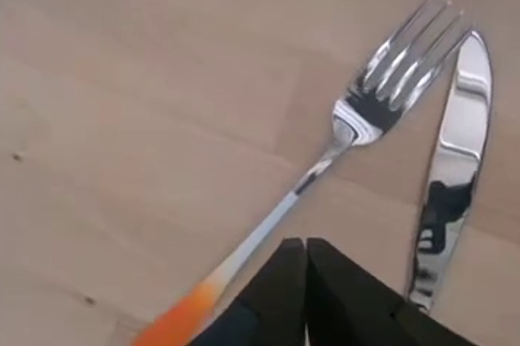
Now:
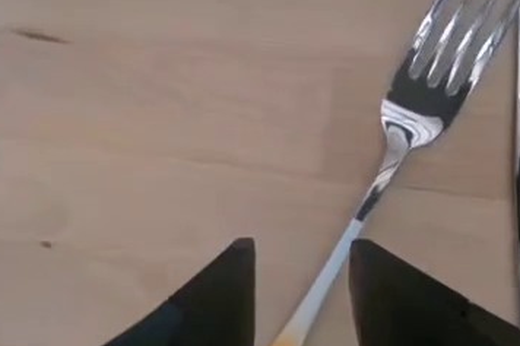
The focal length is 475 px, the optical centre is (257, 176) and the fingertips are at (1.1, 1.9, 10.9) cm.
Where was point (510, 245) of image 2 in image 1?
[411, 241]
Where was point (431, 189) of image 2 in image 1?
[358, 182]
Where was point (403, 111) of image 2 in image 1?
[353, 113]
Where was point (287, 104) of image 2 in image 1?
[259, 83]
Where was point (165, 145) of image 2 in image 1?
[147, 95]
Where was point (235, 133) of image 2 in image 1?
[210, 99]
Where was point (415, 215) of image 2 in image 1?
[342, 201]
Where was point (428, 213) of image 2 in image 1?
[352, 201]
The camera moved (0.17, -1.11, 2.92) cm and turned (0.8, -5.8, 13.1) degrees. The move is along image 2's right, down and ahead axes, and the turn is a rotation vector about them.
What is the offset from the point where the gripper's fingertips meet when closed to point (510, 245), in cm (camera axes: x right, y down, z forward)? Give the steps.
In image 1: (411, 241)
Lens distortion: small
With the camera's turn undone = (411, 241) rotated by (-0.8, 5.8, -13.1) degrees = (478, 207)
Disparity in y = 207 − 245 = -38 px
Pixels from centre = 207 − 176 = 31 px
Depth = (focal length × move down − pixels from centre × move ahead) / disparity = (475 × (-1.11) − 31 × 2.92) / (-38) = (-527.25 − 90.52) / (-38) = -617.77 / (-38) = 16.3 cm
Right of the camera = (x − centre x) × depth / focal length = (510 − 257) × 16.3 / 475 = 8.7 cm
Down from the camera = (y − centre y) × depth / focal length = (245 − 176) × 16.3 / 475 = 2.4 cm
From the fingertips = (right, down, depth) − fingertips = (8.7, 2.4, 16.3) − (1.1, 1.9, 10.9) = (7.6, 0.5, 5.4) cm
If I closed now, would that point be between the fingertips? no
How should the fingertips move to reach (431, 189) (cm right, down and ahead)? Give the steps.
In image 1: (358, 182)
Lens distortion: small
With the camera's turn undone = (358, 182) rotated by (-0.8, 5.8, -13.1) degrees = (409, 160)
Disparity in y = 160 − 189 = -29 px
Pixels from centre = 160 − 176 = -16 px
Depth = (focal length × move down − pixels from centre × move ahead) / disparity = (475 × (-1.11) − (-16) × 2.92) / (-29) = (-527.25 − (-46.72)) / (-29) = -480.53 / (-29) = 16.6 cm
Right of the camera = (x − centre x) × depth / focal length = (431 − 257) × 16.6 / 475 = 6.1 cm
Down from the camera = (y − centre y) × depth / focal length = (189 − 176) × 16.6 / 475 = 0.5 cm
From the fingertips = (right, down, depth) − fingertips = (6.1, 0.5, 16.6) − (1.1, 1.9, 10.9) = (5.0, -1.4, 5.7) cm
If I closed now, would that point be between the fingertips? no
